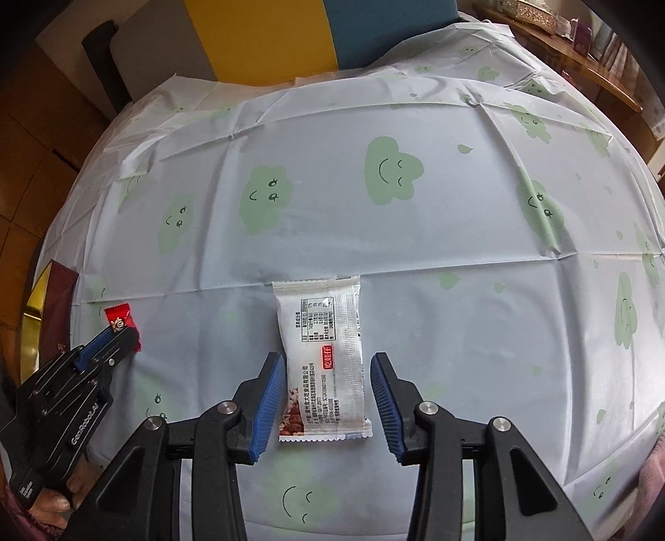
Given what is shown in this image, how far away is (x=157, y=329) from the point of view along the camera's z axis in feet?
0.55

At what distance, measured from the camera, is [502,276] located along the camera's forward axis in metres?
0.13

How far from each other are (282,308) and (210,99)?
66.6 cm

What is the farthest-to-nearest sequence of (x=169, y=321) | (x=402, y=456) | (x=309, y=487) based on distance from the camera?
(x=169, y=321), (x=309, y=487), (x=402, y=456)

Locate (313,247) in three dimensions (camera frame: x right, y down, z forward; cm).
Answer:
(-0.9, -2.8, 16.2)

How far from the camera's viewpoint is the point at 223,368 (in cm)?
15.0

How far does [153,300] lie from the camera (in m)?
0.18

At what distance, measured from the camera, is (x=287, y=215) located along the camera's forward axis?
0.570 feet

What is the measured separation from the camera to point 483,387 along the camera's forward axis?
0.383 feet

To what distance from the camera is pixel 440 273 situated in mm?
141

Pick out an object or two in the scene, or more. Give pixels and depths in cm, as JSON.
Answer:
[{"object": "white snack bar packet", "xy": [324, 358], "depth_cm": 12.9}]

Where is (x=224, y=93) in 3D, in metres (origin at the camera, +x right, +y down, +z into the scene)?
(-0.277, -0.535, 0.498)

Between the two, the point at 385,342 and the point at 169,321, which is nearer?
the point at 385,342

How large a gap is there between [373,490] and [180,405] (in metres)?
0.14

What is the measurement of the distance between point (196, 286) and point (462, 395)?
190 mm

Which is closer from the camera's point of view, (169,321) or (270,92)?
(169,321)

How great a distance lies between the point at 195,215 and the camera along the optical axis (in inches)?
7.64

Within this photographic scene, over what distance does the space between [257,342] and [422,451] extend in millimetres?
115
